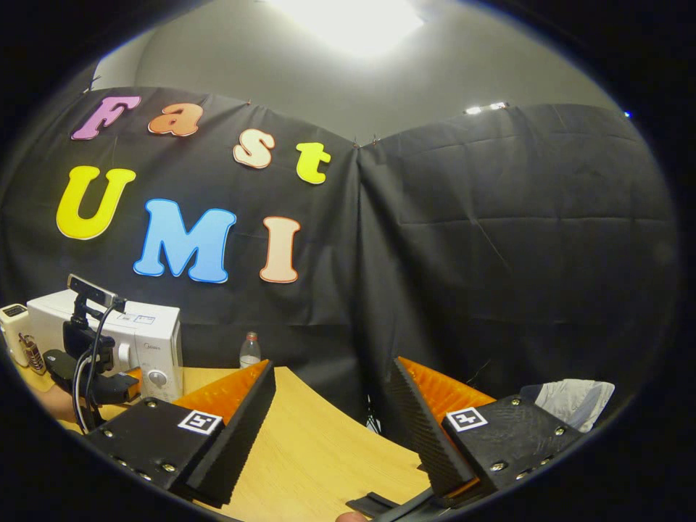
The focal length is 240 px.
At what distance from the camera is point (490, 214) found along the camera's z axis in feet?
2.17

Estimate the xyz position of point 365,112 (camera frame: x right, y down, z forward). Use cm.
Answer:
(14.8, -123.5, 137.9)

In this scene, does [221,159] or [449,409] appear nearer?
[449,409]

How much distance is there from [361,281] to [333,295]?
0.14 metres

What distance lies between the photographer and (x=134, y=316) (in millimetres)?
392

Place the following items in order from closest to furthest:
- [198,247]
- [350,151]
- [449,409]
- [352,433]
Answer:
1. [449,409]
2. [352,433]
3. [198,247]
4. [350,151]

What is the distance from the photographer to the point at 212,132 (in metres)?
0.72

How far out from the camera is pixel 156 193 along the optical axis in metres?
0.59

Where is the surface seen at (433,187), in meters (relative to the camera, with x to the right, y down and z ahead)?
(0.343, -0.329, 0.836)

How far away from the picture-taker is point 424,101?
1498 mm

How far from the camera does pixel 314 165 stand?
1.04m

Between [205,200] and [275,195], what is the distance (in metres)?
0.30

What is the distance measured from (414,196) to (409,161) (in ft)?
0.68

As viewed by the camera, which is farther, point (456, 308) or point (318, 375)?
point (318, 375)

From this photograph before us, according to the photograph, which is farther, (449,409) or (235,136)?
(235,136)

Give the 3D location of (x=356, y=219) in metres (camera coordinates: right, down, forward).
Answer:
(0.042, -0.230, 1.113)

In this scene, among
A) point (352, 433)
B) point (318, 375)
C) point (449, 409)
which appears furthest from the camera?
point (318, 375)

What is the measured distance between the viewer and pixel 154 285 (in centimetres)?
59.1

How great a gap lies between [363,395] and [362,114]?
78.82 inches

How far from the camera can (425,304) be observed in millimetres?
849

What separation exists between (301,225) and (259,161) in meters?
0.38

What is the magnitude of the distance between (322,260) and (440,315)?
1.859ft

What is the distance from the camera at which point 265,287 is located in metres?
0.88
